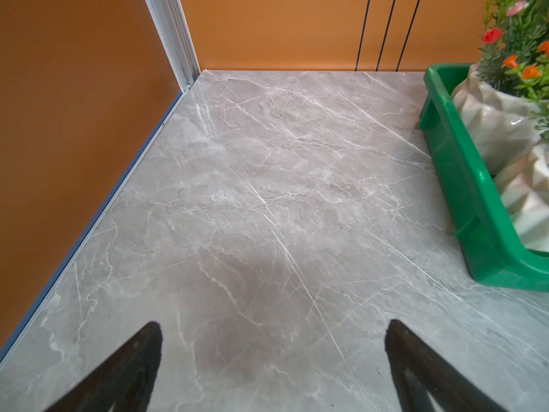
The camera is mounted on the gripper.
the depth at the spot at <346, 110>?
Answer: 13 inches
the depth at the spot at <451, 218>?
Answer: 9 inches
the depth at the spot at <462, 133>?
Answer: 8 inches
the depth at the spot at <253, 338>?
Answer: 7 inches
